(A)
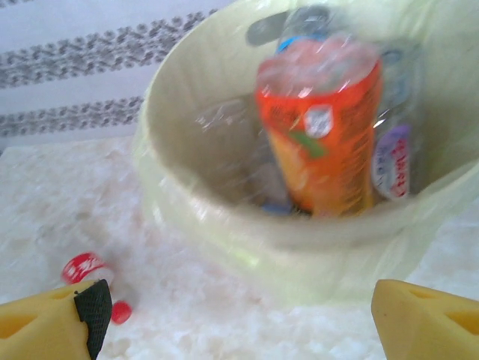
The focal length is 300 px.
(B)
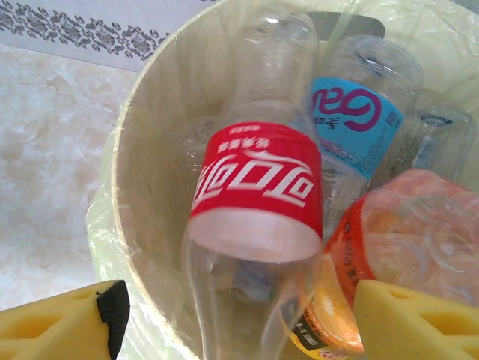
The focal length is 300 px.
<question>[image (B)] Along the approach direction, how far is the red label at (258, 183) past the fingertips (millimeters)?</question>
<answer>Approximately 32 mm.</answer>
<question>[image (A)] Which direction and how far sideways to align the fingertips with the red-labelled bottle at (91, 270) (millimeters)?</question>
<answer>229 mm left, approximately.</answer>
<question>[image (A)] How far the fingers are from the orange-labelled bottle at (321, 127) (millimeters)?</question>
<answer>The fingertips are 86 mm from the orange-labelled bottle at (321, 127).</answer>
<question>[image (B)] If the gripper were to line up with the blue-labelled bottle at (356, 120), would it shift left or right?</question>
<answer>Easy: right.</answer>
